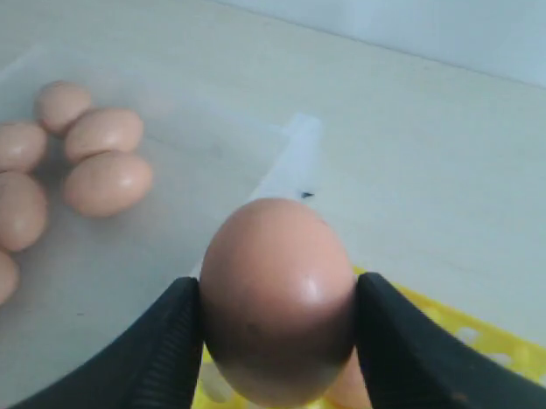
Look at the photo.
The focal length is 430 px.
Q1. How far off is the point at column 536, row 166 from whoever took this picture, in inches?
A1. 12.9in

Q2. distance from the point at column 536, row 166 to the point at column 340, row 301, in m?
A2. 0.295m

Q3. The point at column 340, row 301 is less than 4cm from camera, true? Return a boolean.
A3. false

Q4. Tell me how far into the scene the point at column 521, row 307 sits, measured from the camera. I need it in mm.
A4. 269mm

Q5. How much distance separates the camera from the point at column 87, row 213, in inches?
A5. 11.1in

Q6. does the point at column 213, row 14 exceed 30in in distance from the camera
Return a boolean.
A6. false

